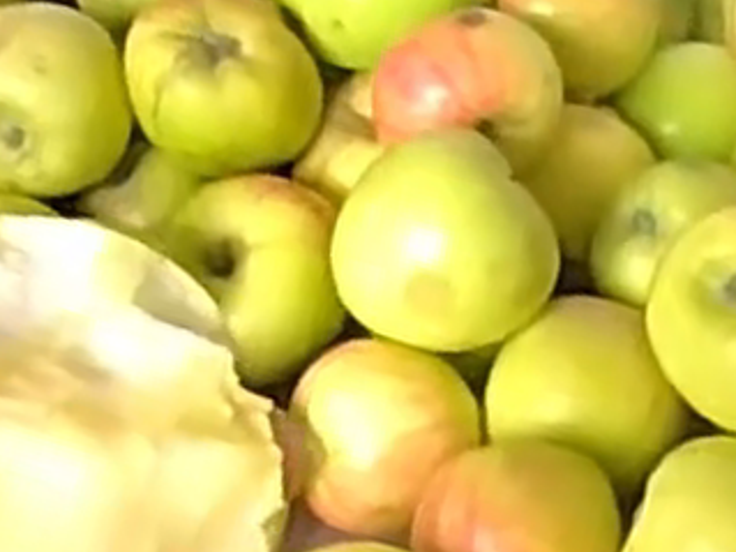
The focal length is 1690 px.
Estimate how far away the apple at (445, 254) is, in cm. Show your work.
Edge pixels: (330, 241), (558, 241)
Physical size ≈ 6.6 cm
Apparent size = 558 - 330 = 228 px
Depth = focal length * physical size / apparent size = 1690 * 6.6 / 228 = 48.9 cm
